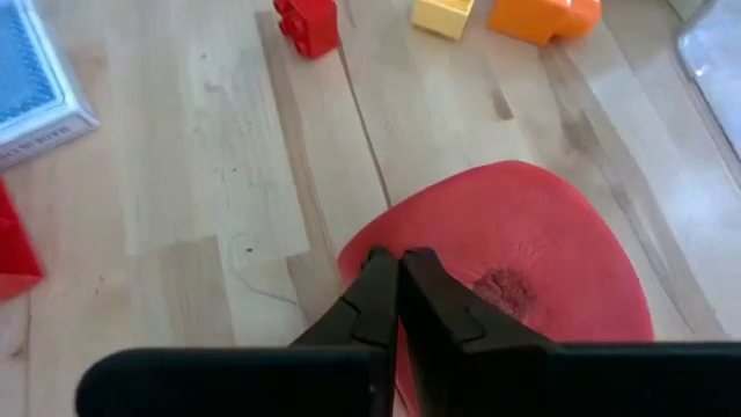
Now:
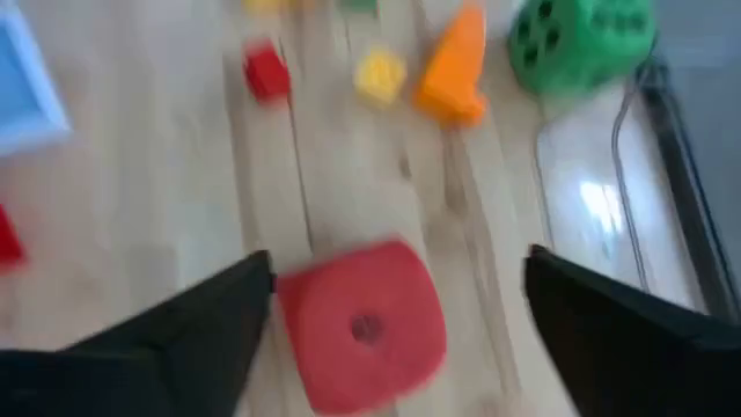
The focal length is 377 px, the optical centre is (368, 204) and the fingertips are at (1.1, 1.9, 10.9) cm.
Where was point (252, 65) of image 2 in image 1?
[287, 13]
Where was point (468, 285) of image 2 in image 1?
[633, 246]
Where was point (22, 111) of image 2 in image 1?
[29, 103]
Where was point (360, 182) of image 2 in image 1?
[444, 130]
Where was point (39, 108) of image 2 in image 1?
[53, 95]
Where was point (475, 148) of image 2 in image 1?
[590, 65]
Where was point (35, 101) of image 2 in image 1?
[45, 87]
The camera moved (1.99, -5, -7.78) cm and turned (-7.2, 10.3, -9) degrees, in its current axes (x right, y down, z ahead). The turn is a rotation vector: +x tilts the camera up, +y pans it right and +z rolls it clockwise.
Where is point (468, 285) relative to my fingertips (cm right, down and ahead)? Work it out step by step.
In image 1: (633, 246)
Lens distortion: small
With the camera's turn undone = (633, 246) rotated by (7.2, -10.3, 9) degrees = (535, 228)
Parallax in x = 535 - 468 = 67 px
Pixels from centre = 535 - 368 = 167 px
Depth = (focal length * move right - pixels from centre * move ahead) / parallax = (377 * 1.99 - 167 * (-7.78)) / 67 = (750.23 - (-1299.26)) / 67 = 2049.49 / 67 = 30.6 cm
Right of the camera = (x - centre x) * depth / focal length = (468 - 368) * 30.6 / 377 = 8.1 cm
Down from the camera = (y - centre y) * depth / focal length = (285 - 204) * 30.6 / 377 = 6.6 cm
From the fingertips = (right, down, depth) - fingertips = (8.1, 6.6, 30.6) - (1.1, 1.9, 10.9) = (7.0, 4.7, 19.7) cm
Would the fingertips close on that exact spot? no
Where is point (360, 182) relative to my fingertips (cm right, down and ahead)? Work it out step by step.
In image 1: (444, 130)
Lens distortion: small
With the camera's turn undone = (444, 130) rotated by (7.2, -10.3, 9) degrees = (391, 89)
Parallax in y = 89 - 182 = -93 px
Pixels from centre = 89 - 204 = -115 px
Depth = (focal length * move down - pixels from centre * move ahead) / parallax = (377 * (-5) - (-115) * (-7.78)) / (-93) = (-1885 - 894.7) / (-93) = -2779.7 / (-93) = 29.9 cm
Right of the camera = (x - centre x) * depth / focal length = (360 - 368) * 29.9 / 377 = -0.6 cm
Down from the camera = (y - centre y) * depth / focal length = (182 - 204) * 29.9 / 377 = -1.7 cm
From the fingertips = (right, down, depth) - fingertips = (-0.6, -1.7, 29.9) - (1.1, 1.9, 10.9) = (-1.7, -3.6, 19.0) cm
Would the fingertips close on that exact spot? no
